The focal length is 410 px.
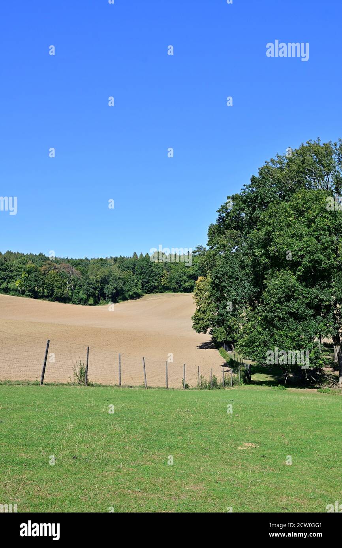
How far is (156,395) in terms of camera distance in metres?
21.9

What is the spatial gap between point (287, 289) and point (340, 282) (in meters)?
3.93

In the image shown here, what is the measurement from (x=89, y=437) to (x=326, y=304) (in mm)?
26356

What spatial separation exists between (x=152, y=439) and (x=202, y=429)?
88.5 inches

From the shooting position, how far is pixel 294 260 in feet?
106

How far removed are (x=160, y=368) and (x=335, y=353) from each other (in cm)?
1800

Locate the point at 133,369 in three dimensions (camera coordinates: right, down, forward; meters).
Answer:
(-3.96, 10.07, 43.19)

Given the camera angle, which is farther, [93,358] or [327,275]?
[93,358]

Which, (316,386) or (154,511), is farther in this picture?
(316,386)

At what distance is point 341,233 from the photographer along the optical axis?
32312 millimetres

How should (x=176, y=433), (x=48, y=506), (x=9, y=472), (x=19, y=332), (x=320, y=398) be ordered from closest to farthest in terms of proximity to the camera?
(x=48, y=506), (x=9, y=472), (x=176, y=433), (x=320, y=398), (x=19, y=332)

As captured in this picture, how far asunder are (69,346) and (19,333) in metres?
12.8

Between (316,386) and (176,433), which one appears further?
(316,386)

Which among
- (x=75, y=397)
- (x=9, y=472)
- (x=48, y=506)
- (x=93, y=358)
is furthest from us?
(x=93, y=358)

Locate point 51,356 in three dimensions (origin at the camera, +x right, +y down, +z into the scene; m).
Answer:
(-14.10, 9.78, 48.34)

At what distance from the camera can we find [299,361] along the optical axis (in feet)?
105

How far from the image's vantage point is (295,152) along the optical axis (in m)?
41.6

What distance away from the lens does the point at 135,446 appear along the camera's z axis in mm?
10898

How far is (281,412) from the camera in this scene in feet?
57.9

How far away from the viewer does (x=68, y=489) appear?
7.89 meters

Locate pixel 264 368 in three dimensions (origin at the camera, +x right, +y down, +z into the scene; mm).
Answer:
(11671, 11770, 51125)

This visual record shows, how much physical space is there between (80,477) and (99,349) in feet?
166

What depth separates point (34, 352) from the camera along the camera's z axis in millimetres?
50750
